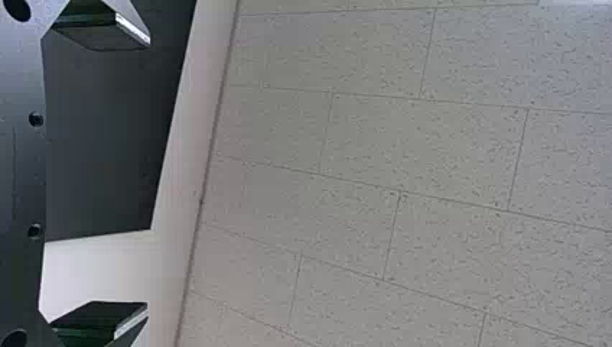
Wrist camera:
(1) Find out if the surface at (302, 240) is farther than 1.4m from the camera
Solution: No
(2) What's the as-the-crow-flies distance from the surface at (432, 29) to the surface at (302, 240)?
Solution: 0.821m
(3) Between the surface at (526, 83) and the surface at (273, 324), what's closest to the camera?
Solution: The surface at (526, 83)
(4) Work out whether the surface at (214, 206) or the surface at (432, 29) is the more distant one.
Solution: The surface at (214, 206)
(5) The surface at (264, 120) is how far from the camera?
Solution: 1.211m
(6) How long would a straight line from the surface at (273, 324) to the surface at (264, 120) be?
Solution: 0.767m
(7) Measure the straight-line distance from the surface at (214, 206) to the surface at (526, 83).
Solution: 1.151m
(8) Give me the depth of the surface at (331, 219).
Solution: 1.083m
